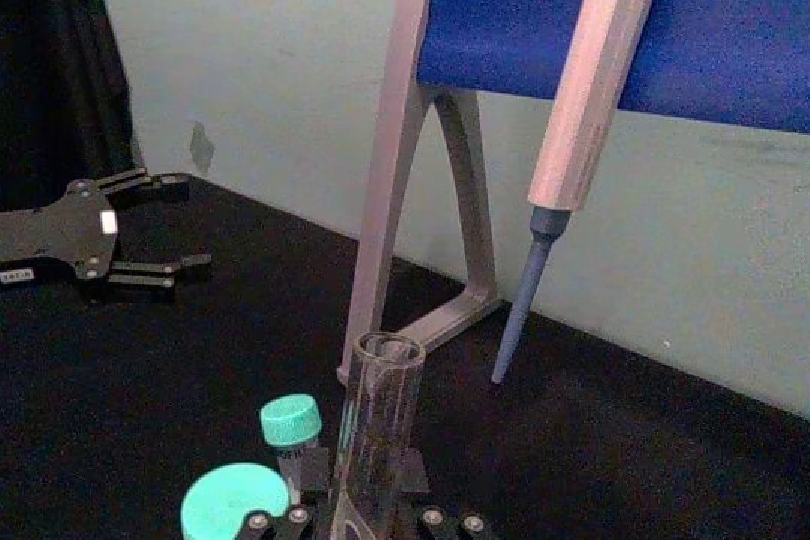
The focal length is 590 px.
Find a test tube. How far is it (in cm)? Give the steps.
Location: (369, 443)
Edges: (338, 454), (400, 465)
Span in pixels = √((400 − 338)² + (465 − 454)²) = 63 px
Actual span ≈ 1.5 cm
Distance from the camera = focal length × actual span / span in pixels = 590 × 1.5 / 63 = 14.0 cm
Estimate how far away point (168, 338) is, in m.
0.488
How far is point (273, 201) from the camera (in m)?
0.737
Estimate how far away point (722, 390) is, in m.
0.388
